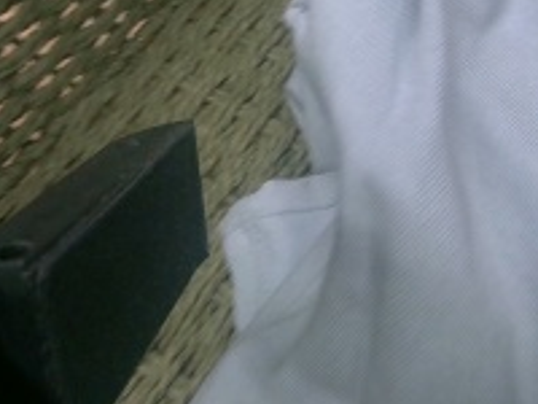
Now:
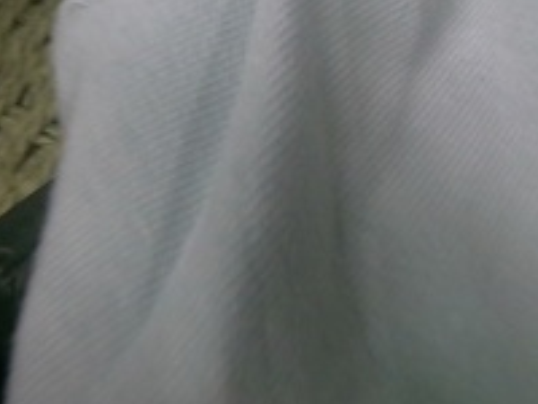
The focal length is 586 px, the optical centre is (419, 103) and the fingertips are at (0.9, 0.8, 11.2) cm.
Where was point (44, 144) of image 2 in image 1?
[212, 101]
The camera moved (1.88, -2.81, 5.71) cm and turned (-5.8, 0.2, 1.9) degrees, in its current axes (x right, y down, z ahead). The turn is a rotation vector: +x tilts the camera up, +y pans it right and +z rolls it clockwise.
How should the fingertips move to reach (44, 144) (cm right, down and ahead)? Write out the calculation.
Same point in image 1: (212, 101)
Lens distortion: small
Corrected for the turn = (212, 101) rotated by (5.8, -0.2, -1.9) degrees = (208, 48)
Shift in x = 208 − 44 = 164 px
Pixels from centre = 208 − 419 = -211 px
Depth = (focal length × move right − pixels from centre × move ahead) / shift = (586 × 1.88 − (-211) × 5.71) / 164 = (1101.68 − (-1204.81)) / 164 = 2306.49 / 164 = 14.1 cm
Right of the camera = (x − centre x) × depth / focal length = (44 − 419) × 14.1 / 586 = -9.0 cm
Down from the camera = (y − centre y) × depth / focal length = (144 − 103) × 14.1 / 586 = 1.0 cm
From the fingertips = (right, down, depth) − fingertips = (-9.0, 1.0, 14.1) − (0.9, 0.8, 11.2) = (-9.9, 0.2, 2.9) cm
Between the fingers? no
